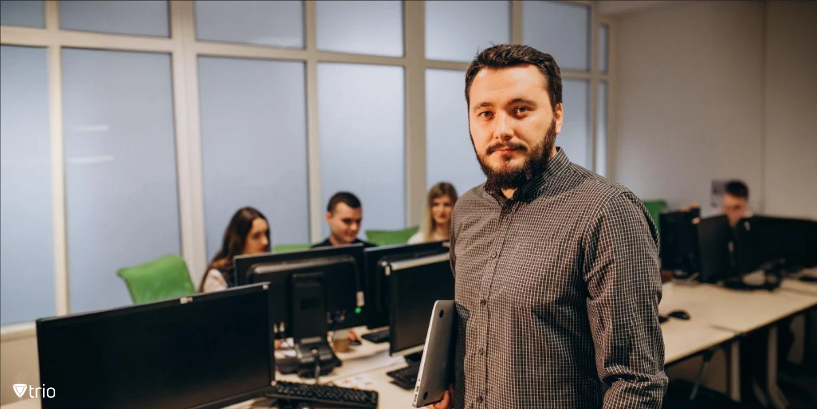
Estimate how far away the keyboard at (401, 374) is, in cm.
210.9
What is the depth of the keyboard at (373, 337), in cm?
267.2
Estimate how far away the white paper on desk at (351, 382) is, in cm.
212.9
